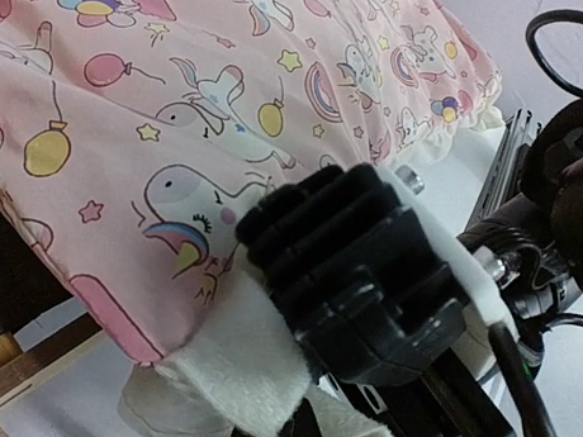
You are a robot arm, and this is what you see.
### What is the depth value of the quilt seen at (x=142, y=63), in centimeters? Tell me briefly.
Seen from the camera, the quilt seen at (x=142, y=63) lies at a depth of 15.3 cm.

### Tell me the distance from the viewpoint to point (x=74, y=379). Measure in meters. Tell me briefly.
From the viewpoint of this photo, point (x=74, y=379) is 0.219 m away.

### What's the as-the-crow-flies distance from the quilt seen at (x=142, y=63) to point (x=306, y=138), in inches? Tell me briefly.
The distance of the quilt seen at (x=142, y=63) from point (x=306, y=138) is about 3.1 in.

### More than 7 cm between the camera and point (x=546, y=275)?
yep

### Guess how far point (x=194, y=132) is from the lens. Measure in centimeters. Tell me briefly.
In camera coordinates, point (x=194, y=132) has a depth of 15.2 cm.

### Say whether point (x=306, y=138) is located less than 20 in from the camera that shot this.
yep

